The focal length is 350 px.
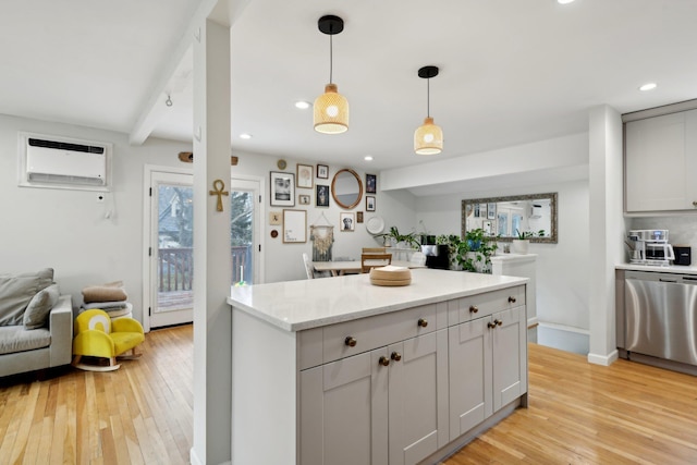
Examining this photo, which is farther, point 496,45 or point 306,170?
point 306,170

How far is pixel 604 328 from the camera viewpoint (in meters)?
3.22

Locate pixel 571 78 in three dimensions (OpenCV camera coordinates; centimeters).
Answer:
(170, -117, 267)

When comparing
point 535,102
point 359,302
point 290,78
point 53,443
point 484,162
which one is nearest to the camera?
point 359,302

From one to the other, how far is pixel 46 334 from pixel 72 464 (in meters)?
1.49

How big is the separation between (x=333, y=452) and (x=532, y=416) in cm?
159

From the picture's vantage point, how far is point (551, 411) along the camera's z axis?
7.76ft

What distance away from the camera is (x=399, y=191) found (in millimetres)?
6777

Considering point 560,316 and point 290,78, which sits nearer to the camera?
point 290,78

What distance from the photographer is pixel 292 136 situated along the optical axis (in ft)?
13.9

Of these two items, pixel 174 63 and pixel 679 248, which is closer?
pixel 174 63

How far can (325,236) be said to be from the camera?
5.77 meters

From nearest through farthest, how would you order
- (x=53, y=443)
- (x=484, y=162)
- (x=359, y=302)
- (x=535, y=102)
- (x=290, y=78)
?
(x=359, y=302) → (x=53, y=443) → (x=290, y=78) → (x=535, y=102) → (x=484, y=162)

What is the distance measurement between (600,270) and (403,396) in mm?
2655

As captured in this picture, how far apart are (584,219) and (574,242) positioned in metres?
0.35

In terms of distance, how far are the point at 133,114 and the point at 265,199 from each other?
201 centimetres

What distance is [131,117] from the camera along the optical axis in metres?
3.56

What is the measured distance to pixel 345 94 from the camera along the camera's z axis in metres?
2.96

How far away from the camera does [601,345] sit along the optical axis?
3.23 m

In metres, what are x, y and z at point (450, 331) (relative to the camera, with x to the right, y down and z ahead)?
(0.54, 0.53, 1.86)

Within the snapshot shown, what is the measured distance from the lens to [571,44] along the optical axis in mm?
2180

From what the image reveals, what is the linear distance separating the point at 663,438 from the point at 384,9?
9.52ft

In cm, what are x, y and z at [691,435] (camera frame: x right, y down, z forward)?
(204, 121, 209)
